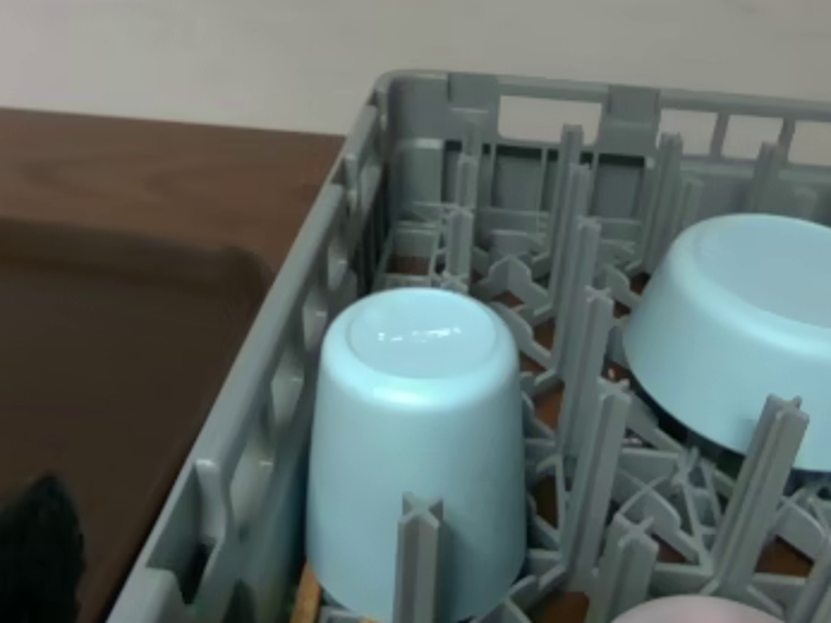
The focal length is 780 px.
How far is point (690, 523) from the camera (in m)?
0.288
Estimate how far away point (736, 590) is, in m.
0.268
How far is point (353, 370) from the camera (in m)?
0.215
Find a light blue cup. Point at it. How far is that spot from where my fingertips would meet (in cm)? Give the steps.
Where the fingertips would meet: pixel (441, 538), depth ≈ 9.5 cm
Light blue cup: pixel (415, 434), depth ≈ 20.9 cm
Ahead = object depth - fingertip depth = 20.9 - 9.5 = 11.4 cm
Right of the fingertips ≈ -0.7 cm
Down from the fingertips ≈ 1.4 cm
Total distance = √(ahead² + right² + down²) = √(11.4² + (-0.7)² + 1.4²) = 11.5 cm
